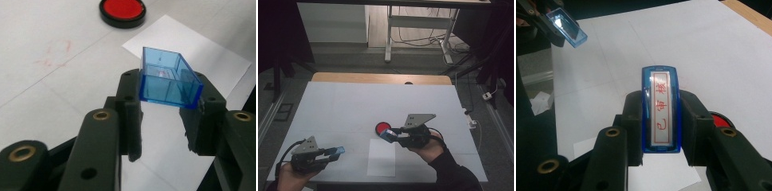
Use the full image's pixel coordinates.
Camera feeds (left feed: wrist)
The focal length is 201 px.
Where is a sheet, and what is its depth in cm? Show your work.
Location: (201, 54)
Opposite edges: (142, 31), (236, 83)
Apparent span = sqrt((236 - 142)^2 + (83 - 31)^2) = 107 px
Real span ≈ 14.8 cm
Distance from the camera = focal length * real span / apparent span = 201 * 14.8 / 107 = 27.8 cm
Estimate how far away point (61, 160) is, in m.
0.073
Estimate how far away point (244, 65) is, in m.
0.278
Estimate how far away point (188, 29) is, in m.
0.304
